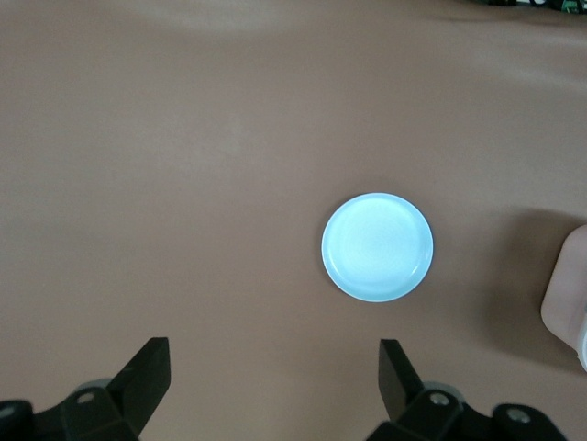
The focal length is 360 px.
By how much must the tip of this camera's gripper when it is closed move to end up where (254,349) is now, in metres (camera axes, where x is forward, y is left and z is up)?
(0.492, 0.067, -0.169)

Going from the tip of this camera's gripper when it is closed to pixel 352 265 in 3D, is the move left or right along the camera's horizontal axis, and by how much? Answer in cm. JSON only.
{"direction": "right", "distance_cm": 10.8}

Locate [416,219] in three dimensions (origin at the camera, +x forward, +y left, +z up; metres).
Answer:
(0.597, -0.202, 0.009)

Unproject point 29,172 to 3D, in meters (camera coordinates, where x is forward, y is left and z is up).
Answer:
(0.658, 0.498, 0.097)

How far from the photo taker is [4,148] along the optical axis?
65.7 centimetres

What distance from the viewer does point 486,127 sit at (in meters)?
0.587

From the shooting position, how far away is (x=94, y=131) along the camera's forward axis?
2.102ft

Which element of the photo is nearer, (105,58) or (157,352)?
(157,352)

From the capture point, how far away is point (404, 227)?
1.989ft

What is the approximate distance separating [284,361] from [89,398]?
587 mm

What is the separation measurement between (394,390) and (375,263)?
1.641ft

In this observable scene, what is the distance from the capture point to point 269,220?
0.631 m

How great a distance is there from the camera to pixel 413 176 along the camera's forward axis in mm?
605

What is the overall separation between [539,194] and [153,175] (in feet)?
2.193

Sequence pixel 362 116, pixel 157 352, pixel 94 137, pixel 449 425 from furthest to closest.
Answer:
pixel 94 137
pixel 362 116
pixel 157 352
pixel 449 425

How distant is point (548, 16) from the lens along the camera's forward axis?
1.852 ft

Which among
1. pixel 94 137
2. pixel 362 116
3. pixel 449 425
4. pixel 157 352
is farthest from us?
pixel 94 137

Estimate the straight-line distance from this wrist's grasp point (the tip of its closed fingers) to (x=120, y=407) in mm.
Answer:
70

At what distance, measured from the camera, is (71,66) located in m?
0.633

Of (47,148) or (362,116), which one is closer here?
(362,116)

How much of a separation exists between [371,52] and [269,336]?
526 millimetres

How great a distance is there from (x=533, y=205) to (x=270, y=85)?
0.489 m

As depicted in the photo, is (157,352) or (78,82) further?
(78,82)

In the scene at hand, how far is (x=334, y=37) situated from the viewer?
0.593m

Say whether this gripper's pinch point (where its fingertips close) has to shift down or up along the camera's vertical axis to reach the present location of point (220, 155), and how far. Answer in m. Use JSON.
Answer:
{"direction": "up", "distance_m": 0.183}

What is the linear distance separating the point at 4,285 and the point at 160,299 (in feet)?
1.028

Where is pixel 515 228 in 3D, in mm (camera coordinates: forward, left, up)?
(599, -371, -7)
